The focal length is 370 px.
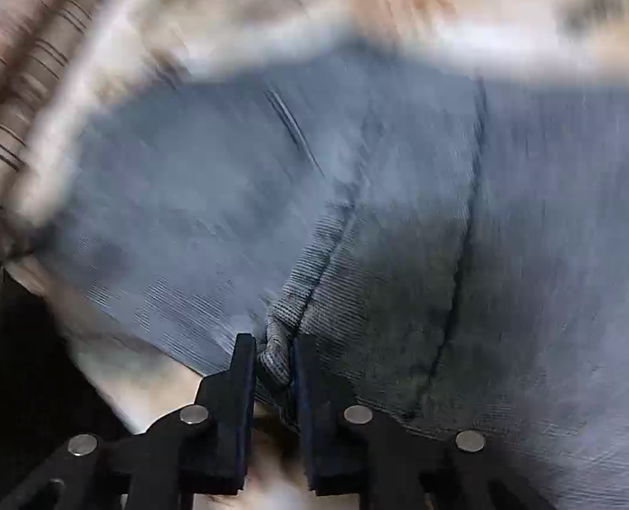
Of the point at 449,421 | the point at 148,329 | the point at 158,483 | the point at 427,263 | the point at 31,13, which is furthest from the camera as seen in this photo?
the point at 31,13

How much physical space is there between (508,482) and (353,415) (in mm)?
38

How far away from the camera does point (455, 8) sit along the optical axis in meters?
0.188

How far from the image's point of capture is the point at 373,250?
12.3cm

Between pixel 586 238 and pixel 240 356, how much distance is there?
111 millimetres

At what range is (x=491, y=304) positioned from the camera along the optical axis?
100mm

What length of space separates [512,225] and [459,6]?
17.9 cm

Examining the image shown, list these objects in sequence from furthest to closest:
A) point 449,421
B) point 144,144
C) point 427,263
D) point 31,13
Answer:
point 31,13 → point 144,144 → point 427,263 → point 449,421

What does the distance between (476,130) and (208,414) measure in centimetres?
13.1

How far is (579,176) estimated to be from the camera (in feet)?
0.326

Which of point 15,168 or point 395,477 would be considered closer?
point 395,477

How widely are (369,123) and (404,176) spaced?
32 mm

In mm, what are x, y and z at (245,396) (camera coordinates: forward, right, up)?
(86, -16, -35)

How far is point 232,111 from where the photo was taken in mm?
174

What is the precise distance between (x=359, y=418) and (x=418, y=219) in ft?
0.234

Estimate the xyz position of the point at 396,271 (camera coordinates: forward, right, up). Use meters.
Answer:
(0.118, 0.027, -0.005)

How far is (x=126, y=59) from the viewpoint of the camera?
1.139 feet

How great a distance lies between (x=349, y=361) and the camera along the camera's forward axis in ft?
0.367

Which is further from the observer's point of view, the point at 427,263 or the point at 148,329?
the point at 148,329

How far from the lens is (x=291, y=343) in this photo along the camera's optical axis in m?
0.120

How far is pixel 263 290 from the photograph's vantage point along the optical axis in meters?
0.133

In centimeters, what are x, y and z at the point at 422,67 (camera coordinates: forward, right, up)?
(14.8, 5.2, 8.5)

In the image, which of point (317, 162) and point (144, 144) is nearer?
point (317, 162)
